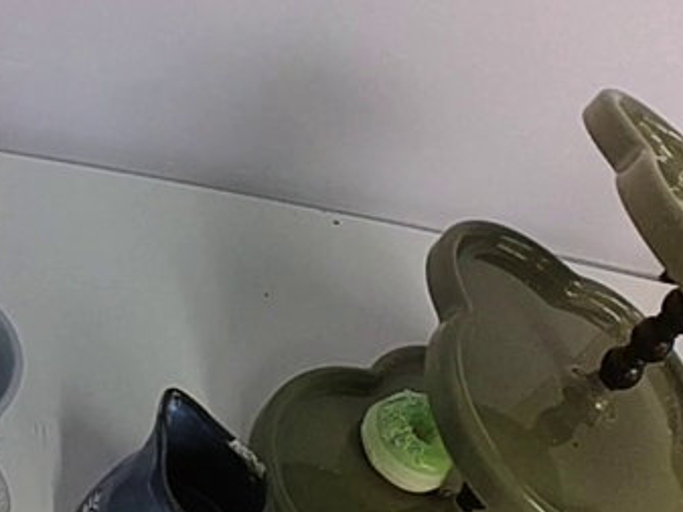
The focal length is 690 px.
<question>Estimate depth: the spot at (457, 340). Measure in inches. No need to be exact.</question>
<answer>12in</answer>
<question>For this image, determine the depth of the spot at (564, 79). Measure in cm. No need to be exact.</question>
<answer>63cm</answer>
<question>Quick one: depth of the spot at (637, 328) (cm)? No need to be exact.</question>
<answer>33cm</answer>
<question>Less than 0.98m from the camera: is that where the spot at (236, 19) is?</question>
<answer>yep</answer>
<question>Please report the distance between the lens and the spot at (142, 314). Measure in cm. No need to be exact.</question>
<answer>44cm</answer>
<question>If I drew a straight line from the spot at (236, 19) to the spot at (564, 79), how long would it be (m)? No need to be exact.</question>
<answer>0.32m</answer>
